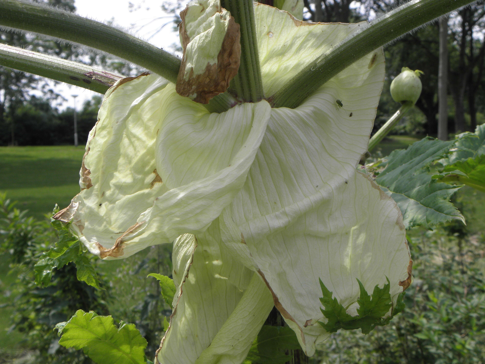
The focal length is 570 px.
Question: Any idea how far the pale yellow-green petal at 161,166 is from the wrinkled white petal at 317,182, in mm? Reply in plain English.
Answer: The segment joining the pale yellow-green petal at 161,166 and the wrinkled white petal at 317,182 has a length of 132 mm.

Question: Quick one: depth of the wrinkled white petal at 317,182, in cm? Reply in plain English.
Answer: The camera is separated from the wrinkled white petal at 317,182 by 48.4 cm.

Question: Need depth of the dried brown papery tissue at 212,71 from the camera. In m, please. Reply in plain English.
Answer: Seen from the camera, the dried brown papery tissue at 212,71 lies at a depth of 0.465 m.

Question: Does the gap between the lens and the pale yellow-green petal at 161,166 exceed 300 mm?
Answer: yes

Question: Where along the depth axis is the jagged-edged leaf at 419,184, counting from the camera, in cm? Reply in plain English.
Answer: In camera coordinates, the jagged-edged leaf at 419,184 has a depth of 65.2 cm.

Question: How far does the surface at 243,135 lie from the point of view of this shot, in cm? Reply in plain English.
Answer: Looking through the camera, the surface at 243,135 is about 48.6 cm away.

